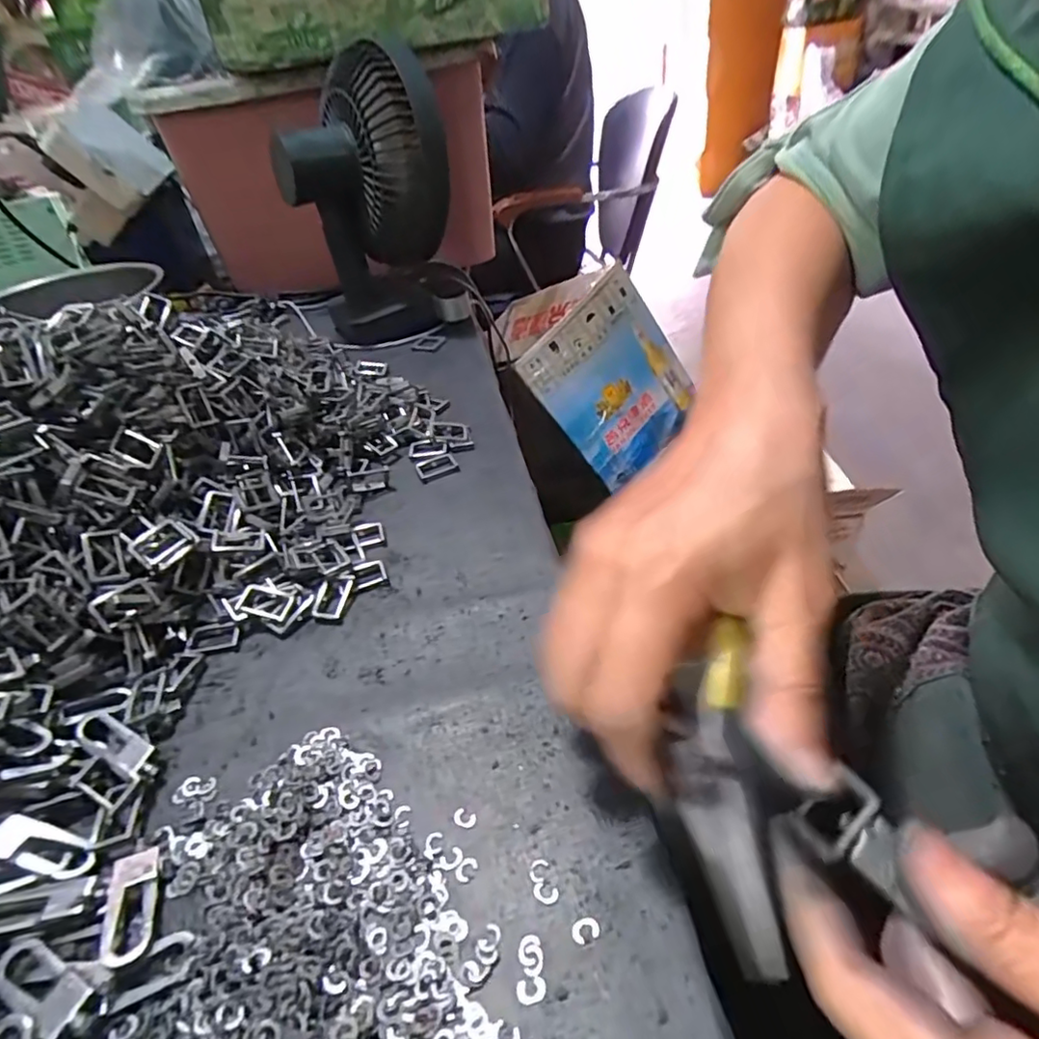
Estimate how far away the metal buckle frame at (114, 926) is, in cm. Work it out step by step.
Edge pixels: (139, 852), (123, 968)
Actual size ≈ 4.0 cm
Size in pixels = sqrt((139 - 123)^2 + (968 - 852)^2) = 117 px
Focal length ≈ 620 px
Depth = focal length * actual size / size in pixels = 620 * 4.0 / 117 = 21.2 cm
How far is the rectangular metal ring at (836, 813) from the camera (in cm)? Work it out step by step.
Edge pixels: (871, 788), (813, 851)
Actual size ≈ 2.5 cm
Size in pixels = sqrt((871 - 813)^2 + (851 - 788)^2) = 86 px
Depth = focal length * actual size / size in pixels = 620 * 2.5 / 86 = 18.0 cm
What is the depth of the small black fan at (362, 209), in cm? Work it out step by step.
Edge pixels: (336, 57), (428, 330)
Actual size ≈ 25.8 cm
Size in pixels = sqrt((428 - 336)^2 + (330 - 57)^2) = 288 px
Depth = focal length * actual size / size in pixels = 620 * 25.8 / 288 = 55.5 cm
